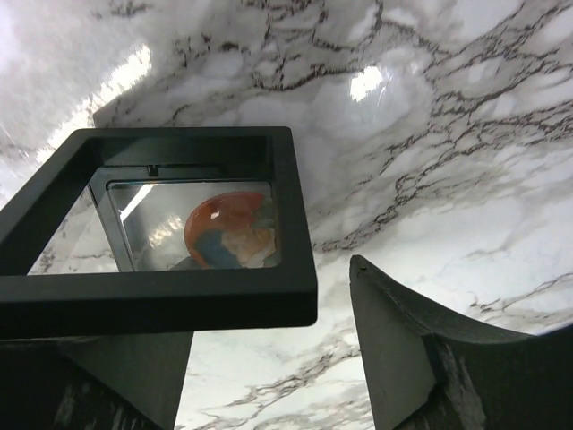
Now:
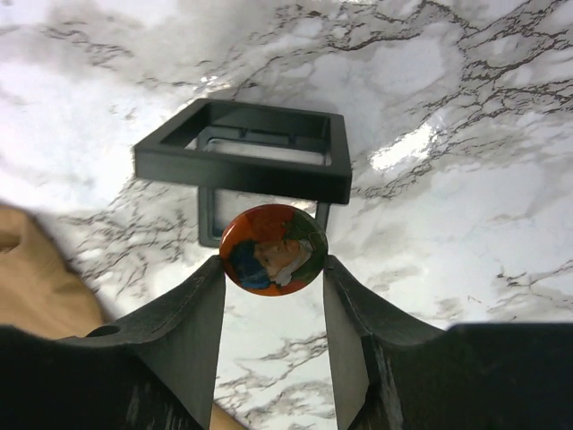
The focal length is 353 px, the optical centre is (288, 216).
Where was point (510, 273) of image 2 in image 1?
[484, 301]
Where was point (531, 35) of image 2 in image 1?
[515, 57]
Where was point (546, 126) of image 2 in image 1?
[528, 159]
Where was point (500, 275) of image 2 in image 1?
[474, 304]
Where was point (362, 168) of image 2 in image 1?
[315, 223]
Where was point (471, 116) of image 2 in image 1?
[442, 156]
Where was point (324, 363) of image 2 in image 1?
[296, 398]
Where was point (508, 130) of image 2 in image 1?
[484, 167]
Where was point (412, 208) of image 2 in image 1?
[377, 256]
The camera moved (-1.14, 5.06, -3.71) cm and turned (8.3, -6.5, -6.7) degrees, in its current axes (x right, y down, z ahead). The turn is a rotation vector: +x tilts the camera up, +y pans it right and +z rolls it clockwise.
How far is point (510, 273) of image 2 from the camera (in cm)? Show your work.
In image 1: (484, 301)
Lens distortion: small
Without the rotation = (484, 301) rotated by (-8.3, 6.5, 6.7) degrees = (537, 395)
Parallax in y = 395 - 273 = 122 px
Pixels from centre = 395 - 216 = 179 px
Depth = (focal length * move down - pixels from centre * move ahead) / parallax = (353 * 5.06 - 179 * (-3.71)) / 122 = (1786.18 - (-664.09)) / 122 = 2450.27 / 122 = 20.1 cm
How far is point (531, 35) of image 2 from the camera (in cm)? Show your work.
In image 1: (515, 57)
Lens distortion: small
Without the rotation = (515, 57) rotated by (-8.3, 6.5, 6.7) degrees = (578, 135)
Parallax in y = 135 - 35 = 100 px
Pixels from centre = 135 - 216 = -81 px
Depth = (focal length * move down - pixels from centre * move ahead) / parallax = (353 * 5.06 - (-81) * (-3.71)) / 100 = (1786.18 - 300.51) / 100 = 1485.67 / 100 = 14.9 cm
